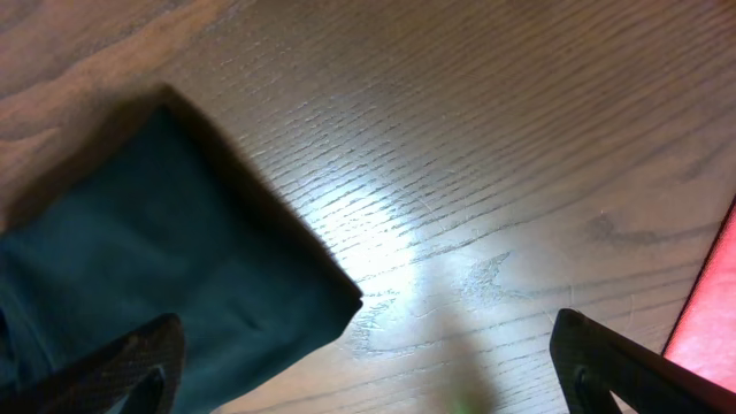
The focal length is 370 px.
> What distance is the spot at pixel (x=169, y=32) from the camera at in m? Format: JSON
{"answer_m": 0.174}
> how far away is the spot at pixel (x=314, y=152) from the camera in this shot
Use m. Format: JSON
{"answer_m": 0.198}
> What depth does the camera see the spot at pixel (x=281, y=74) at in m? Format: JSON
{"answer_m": 0.181}
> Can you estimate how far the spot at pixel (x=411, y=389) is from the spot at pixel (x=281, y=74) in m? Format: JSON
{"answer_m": 0.235}
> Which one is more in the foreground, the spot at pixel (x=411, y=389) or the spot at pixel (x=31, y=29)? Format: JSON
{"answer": "spot at pixel (x=31, y=29)"}
